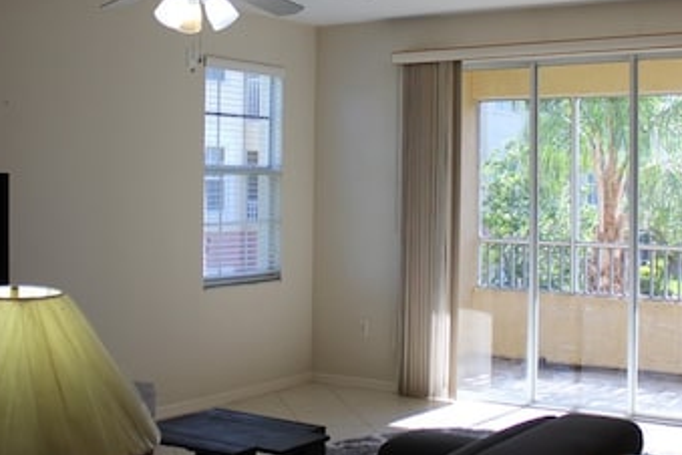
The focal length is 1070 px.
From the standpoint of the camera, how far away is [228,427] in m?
4.01

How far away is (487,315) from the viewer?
6991mm

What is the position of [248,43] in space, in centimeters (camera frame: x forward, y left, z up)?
(686, 60, 119)

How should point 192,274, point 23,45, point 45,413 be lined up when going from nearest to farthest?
point 45,413 < point 23,45 < point 192,274

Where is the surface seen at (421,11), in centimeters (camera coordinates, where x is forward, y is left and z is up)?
(682, -52, 139)

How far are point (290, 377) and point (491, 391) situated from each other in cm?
139

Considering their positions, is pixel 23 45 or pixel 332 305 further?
pixel 332 305

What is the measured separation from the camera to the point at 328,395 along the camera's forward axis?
7075mm

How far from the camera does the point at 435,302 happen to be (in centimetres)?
700

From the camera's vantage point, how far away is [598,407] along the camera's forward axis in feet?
21.7

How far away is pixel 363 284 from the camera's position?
7.39 metres

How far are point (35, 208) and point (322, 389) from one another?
255 centimetres

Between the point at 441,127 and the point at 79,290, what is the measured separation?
2557 millimetres

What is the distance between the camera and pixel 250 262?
23.4 ft

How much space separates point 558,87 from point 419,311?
1.70 m

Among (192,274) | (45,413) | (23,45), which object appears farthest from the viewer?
(192,274)

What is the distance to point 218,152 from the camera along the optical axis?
6775 millimetres

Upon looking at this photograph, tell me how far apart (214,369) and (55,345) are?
5.08 meters

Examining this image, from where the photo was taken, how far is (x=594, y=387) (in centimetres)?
667

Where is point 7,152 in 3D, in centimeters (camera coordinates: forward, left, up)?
(541, 170, 38)

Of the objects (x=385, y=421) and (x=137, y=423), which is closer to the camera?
(x=137, y=423)

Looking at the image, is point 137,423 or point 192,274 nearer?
point 137,423

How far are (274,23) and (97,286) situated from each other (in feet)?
7.33
